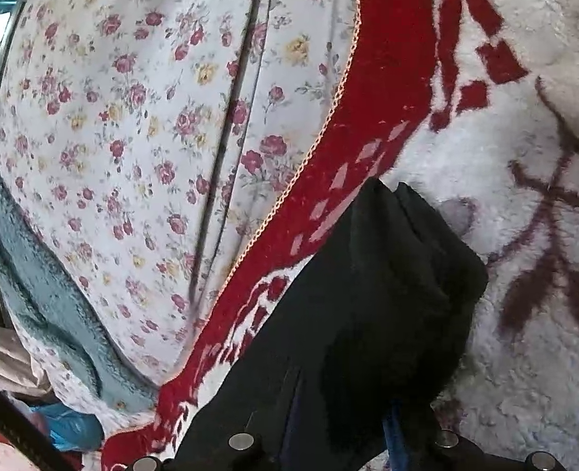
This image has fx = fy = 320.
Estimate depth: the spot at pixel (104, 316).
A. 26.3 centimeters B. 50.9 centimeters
B
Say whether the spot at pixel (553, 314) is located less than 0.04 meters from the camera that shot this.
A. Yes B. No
B
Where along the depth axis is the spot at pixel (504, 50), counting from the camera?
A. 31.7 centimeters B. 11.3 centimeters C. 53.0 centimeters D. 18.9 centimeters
B
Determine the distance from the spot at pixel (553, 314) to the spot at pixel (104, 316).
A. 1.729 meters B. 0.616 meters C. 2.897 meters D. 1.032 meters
B
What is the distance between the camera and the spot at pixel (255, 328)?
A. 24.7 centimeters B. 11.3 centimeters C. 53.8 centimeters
A
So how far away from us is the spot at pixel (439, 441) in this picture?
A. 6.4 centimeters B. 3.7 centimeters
A
